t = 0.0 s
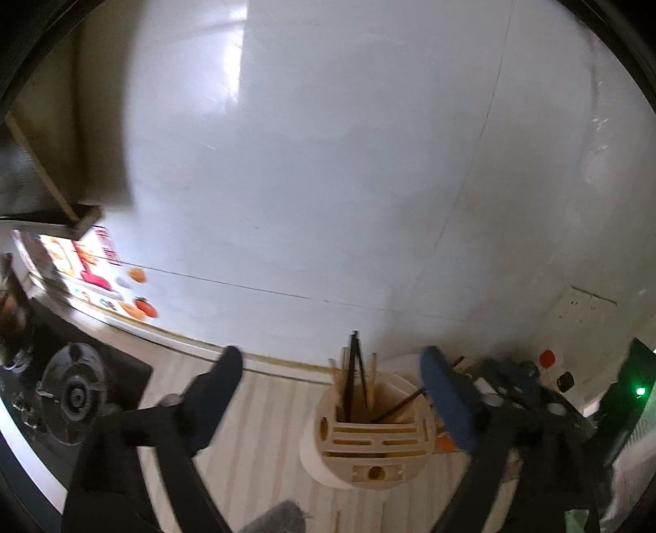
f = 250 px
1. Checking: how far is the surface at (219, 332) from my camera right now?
374 millimeters
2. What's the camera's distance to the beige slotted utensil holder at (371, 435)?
211 millimeters
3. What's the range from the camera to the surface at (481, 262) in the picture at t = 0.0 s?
233 millimeters
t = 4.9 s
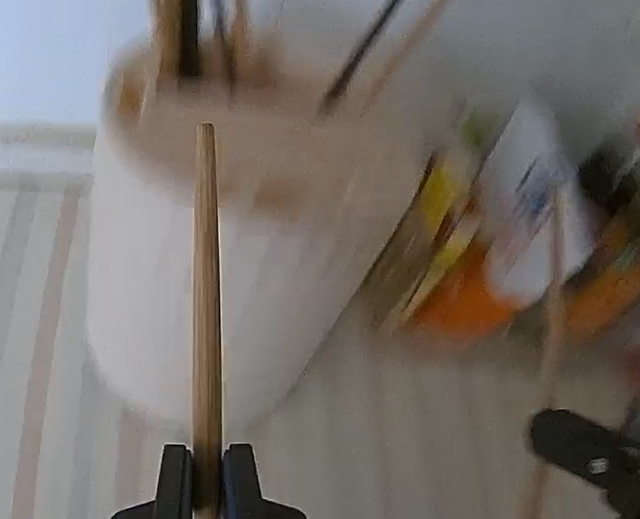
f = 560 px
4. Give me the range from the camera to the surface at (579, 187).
400 millimeters
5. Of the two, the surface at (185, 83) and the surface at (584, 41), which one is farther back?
the surface at (584, 41)
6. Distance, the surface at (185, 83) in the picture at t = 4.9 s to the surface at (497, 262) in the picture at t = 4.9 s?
213 millimeters
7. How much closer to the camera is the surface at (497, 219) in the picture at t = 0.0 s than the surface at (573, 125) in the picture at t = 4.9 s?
222 millimeters
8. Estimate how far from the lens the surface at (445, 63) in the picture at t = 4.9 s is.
368 millimeters
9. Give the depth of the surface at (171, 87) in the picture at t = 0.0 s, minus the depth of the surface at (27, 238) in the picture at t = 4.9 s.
-222 millimeters
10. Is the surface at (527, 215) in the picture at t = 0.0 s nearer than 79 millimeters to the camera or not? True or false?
false
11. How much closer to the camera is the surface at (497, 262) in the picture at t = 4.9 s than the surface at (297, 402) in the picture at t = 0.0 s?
62 millimeters
